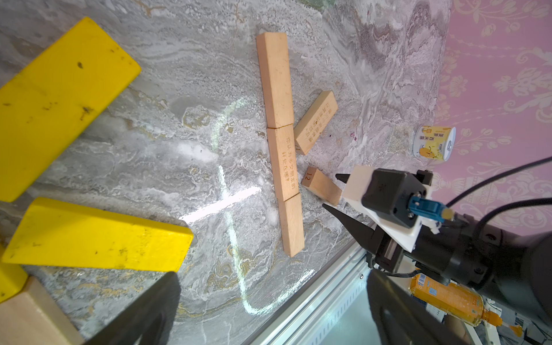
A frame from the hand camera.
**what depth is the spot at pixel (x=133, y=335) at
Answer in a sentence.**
From the look of it, the spot at pixel (x=133, y=335) is 6.5 centimeters from the camera.

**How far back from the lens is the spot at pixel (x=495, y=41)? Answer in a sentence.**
The distance from the camera to the spot at pixel (x=495, y=41) is 46.5 centimeters.

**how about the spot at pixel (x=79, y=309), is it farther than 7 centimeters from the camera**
yep

